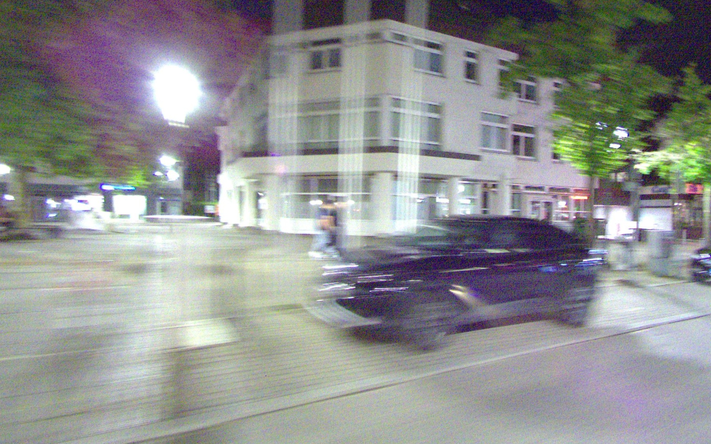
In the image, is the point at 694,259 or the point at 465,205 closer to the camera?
the point at 694,259

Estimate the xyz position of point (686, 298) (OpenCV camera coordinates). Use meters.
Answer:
(6.59, 1.46, 7.88)

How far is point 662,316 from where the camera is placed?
622cm

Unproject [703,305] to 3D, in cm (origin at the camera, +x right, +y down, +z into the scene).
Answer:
(656, 150, 745)

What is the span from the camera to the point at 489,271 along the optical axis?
492cm

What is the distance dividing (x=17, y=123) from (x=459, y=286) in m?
13.8

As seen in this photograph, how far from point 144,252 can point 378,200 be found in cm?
1144

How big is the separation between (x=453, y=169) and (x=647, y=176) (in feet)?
68.6

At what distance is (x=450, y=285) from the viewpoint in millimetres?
4563

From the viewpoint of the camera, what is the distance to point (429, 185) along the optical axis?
25014 millimetres

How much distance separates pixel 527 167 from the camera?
27.6 m

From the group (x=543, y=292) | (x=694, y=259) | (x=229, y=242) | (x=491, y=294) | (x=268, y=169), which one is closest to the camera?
(x=491, y=294)

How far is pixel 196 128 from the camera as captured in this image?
73.1 feet

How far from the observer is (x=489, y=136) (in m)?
24.8

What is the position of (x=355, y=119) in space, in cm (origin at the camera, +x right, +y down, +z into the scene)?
(0, -167, 689)

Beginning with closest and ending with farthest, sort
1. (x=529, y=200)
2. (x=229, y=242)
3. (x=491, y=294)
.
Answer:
(x=491, y=294) < (x=229, y=242) < (x=529, y=200)

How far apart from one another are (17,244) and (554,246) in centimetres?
1860

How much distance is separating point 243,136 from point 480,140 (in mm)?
16171

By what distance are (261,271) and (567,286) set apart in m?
6.98

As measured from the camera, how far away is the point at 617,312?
21.4ft

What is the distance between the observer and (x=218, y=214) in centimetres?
4833

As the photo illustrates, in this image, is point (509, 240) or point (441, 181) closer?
point (509, 240)

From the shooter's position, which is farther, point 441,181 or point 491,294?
point 441,181
